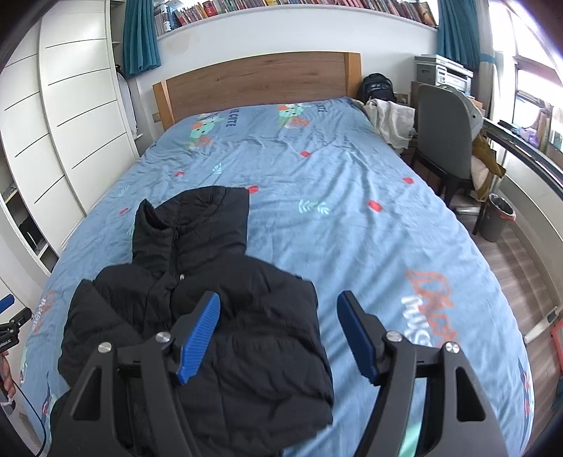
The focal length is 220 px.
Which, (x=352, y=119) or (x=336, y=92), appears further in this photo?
(x=336, y=92)

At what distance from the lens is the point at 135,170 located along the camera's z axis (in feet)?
3.36

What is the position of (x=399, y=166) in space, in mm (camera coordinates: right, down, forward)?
(483, -283, 733)

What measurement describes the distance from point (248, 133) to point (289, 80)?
2.000 ft

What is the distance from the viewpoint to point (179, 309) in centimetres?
32.9

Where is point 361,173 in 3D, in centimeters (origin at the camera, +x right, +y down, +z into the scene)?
(28.5, -22.0, 67.5)

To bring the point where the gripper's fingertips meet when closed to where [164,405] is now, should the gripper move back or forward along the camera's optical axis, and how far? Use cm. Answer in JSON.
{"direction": "back", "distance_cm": 8.8}

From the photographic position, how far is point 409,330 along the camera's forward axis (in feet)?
0.94

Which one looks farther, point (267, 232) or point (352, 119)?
point (352, 119)

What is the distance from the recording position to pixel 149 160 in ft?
3.56

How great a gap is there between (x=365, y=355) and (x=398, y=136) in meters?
1.41

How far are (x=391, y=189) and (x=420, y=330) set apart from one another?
450 millimetres

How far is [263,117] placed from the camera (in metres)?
1.15

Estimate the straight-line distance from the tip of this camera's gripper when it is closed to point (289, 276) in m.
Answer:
0.21

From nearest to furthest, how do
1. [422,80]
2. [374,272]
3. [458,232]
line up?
[374,272] → [458,232] → [422,80]

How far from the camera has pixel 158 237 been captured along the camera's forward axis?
426 mm

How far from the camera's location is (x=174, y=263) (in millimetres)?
409

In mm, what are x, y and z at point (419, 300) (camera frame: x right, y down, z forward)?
(259, 114, 323)

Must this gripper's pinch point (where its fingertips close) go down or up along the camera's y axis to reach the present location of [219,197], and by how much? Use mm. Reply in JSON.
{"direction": "up", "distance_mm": 124}

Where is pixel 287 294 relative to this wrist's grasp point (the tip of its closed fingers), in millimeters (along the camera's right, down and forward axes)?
(12, 40, 158)

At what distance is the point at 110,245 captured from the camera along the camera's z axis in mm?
543

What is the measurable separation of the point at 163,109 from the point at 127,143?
0.41m

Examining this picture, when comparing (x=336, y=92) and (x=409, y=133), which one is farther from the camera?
(x=336, y=92)

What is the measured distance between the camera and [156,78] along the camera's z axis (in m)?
1.21

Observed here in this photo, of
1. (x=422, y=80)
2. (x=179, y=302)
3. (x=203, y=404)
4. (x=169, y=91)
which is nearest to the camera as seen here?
(x=203, y=404)

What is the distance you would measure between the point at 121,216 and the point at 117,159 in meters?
0.96

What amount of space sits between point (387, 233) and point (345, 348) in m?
0.28
